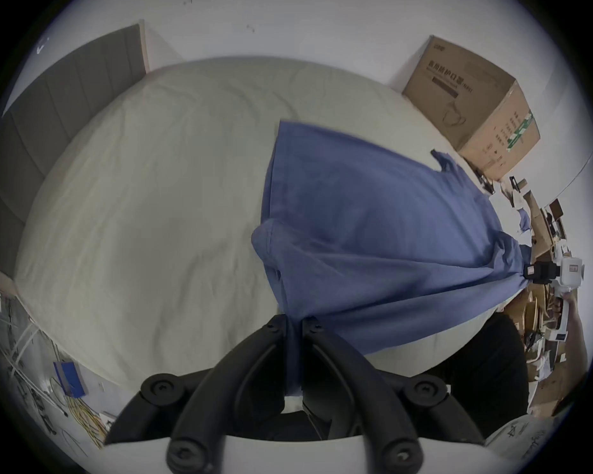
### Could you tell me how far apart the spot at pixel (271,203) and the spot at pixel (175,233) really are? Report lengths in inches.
They're about 4.6 inches apart.

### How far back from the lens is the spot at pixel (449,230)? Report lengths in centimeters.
25.7 centimeters or so.

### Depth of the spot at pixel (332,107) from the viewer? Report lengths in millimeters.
About 362 millimeters from the camera.

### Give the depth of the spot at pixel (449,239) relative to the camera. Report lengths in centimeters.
Estimated at 24.7 centimeters.

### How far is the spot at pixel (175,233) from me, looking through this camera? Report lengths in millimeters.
That's 174 millimeters.

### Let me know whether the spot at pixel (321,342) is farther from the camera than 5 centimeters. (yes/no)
Yes.

